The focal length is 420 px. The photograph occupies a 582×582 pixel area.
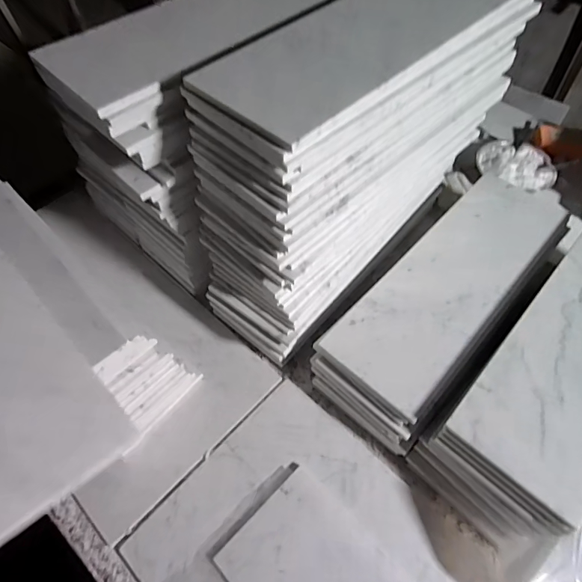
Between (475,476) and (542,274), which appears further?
(542,274)

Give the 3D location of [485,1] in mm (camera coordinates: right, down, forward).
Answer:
(237, -353, 508)

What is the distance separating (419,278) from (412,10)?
340 millimetres

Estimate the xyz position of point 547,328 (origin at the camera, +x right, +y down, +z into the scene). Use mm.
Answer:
(333, 48, 541)

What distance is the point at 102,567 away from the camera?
51.8 centimetres

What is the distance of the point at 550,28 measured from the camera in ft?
5.396

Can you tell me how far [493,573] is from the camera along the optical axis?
49.4 cm

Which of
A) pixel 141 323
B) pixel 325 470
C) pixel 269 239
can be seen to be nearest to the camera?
pixel 269 239

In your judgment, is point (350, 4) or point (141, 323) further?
point (141, 323)

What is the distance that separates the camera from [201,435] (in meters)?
0.592

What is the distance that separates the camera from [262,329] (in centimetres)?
58.4

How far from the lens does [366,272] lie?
2.290ft

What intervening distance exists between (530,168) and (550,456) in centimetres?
58.6

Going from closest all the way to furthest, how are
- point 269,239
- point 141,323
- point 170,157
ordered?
point 269,239
point 170,157
point 141,323

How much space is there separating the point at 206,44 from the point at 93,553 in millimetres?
648

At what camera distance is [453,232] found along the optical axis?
2.175ft

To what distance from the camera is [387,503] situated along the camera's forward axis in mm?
541

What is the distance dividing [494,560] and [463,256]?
15.78 inches

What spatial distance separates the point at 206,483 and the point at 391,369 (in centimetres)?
28.9

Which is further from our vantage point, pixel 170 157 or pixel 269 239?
pixel 170 157

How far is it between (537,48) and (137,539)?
217.1cm

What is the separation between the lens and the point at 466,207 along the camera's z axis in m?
0.691

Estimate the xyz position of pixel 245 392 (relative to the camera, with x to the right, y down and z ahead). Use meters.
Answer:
(-0.068, 0.152, 0.626)
